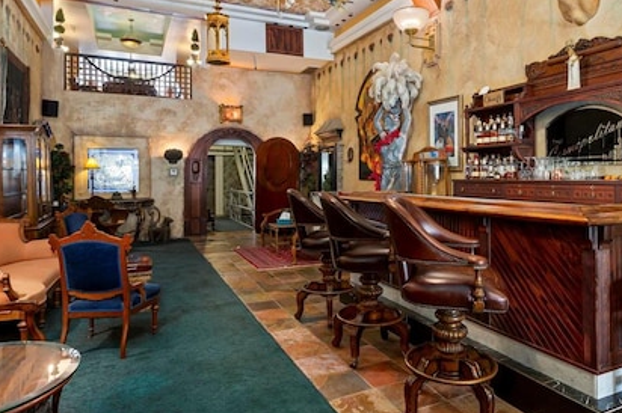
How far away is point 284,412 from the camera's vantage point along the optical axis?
2.60 meters

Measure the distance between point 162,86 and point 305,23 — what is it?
366 centimetres

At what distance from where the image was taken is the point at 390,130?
682cm

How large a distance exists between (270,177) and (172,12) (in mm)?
4190

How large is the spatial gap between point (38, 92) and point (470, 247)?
9.14 m

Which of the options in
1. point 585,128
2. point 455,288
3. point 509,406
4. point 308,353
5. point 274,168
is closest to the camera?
point 455,288

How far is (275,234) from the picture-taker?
25.0 ft

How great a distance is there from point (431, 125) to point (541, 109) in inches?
82.4

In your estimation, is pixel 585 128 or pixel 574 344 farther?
pixel 585 128

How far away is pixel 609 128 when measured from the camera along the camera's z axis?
382 cm

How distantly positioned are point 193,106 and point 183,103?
0.78 feet

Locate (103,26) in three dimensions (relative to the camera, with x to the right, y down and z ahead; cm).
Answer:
(-439, -388, 946)

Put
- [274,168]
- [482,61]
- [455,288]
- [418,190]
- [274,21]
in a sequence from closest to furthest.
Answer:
1. [455,288]
2. [482,61]
3. [418,190]
4. [274,21]
5. [274,168]

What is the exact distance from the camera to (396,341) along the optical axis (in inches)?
141

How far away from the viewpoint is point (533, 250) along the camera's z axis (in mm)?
2397

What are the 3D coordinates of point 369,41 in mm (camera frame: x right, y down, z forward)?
(1131, -3187, 8023)

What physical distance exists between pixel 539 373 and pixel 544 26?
3623 millimetres

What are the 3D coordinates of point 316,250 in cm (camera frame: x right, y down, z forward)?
(6, 40, 401)

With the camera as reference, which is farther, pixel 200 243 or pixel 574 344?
pixel 200 243

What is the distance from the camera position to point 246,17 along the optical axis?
865 cm

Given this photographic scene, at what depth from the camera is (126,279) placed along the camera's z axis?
3.58 metres

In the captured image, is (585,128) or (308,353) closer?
(308,353)

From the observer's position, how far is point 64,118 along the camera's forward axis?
9430mm
